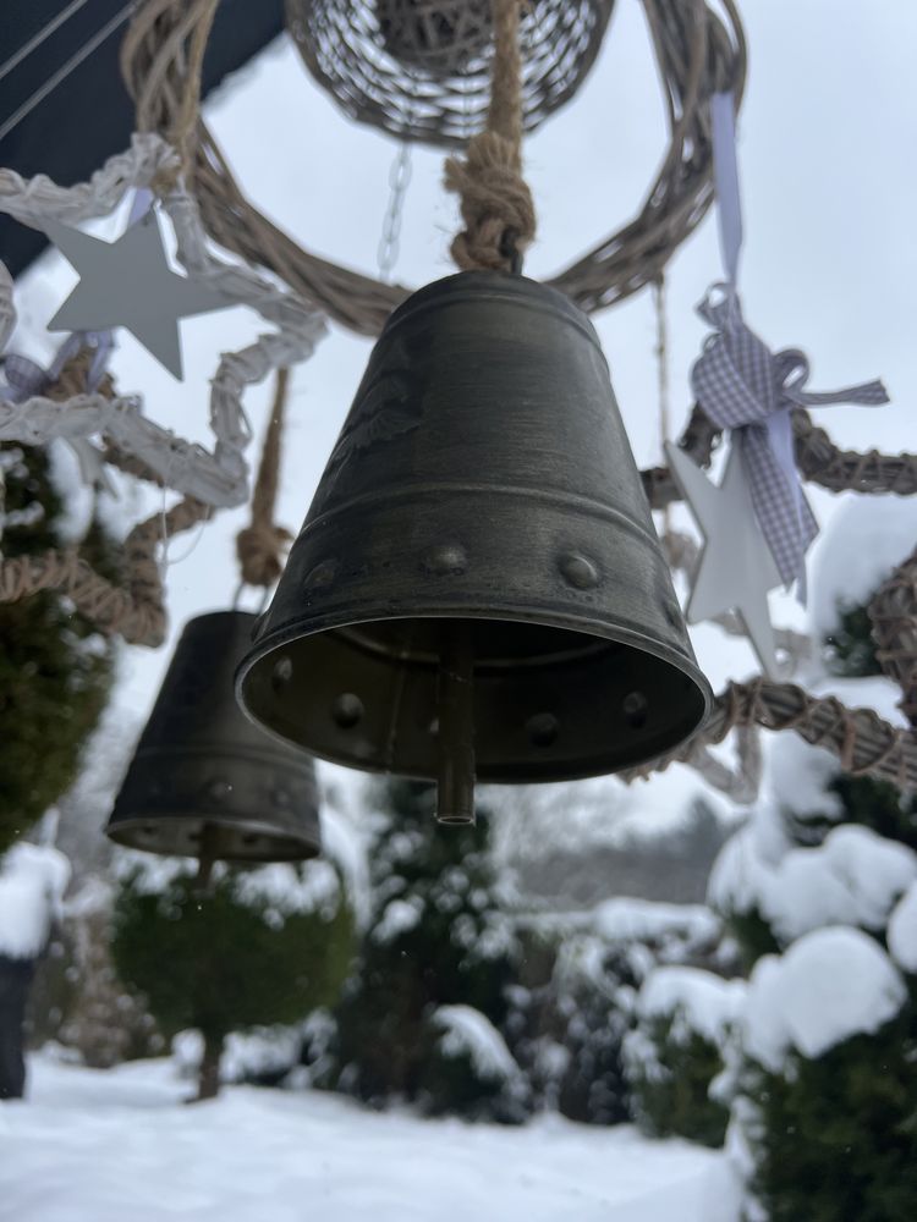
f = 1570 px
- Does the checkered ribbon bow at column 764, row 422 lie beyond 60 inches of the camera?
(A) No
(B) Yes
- (A)
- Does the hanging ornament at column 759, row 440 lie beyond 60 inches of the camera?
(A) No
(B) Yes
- (A)
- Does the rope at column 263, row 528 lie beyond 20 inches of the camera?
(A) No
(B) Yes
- (B)
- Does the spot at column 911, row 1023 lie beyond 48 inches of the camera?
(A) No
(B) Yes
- (A)
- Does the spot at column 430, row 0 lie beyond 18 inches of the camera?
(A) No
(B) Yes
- (B)
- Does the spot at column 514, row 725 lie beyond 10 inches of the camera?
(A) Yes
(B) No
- (A)
